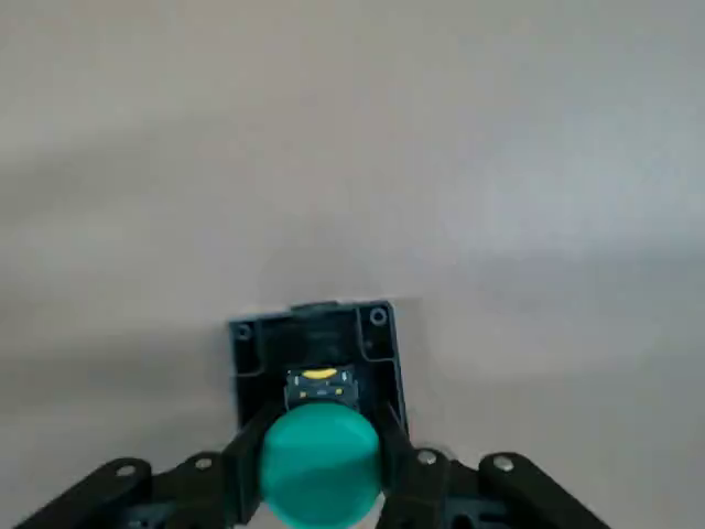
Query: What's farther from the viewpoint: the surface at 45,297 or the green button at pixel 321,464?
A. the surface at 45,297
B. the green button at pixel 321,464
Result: A
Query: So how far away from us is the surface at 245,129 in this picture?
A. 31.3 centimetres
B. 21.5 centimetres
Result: B
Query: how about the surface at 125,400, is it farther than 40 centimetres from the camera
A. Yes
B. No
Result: B
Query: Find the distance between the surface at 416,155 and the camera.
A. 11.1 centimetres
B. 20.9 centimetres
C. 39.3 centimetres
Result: B
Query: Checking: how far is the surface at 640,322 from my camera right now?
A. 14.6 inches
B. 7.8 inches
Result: B
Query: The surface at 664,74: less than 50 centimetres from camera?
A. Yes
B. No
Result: A
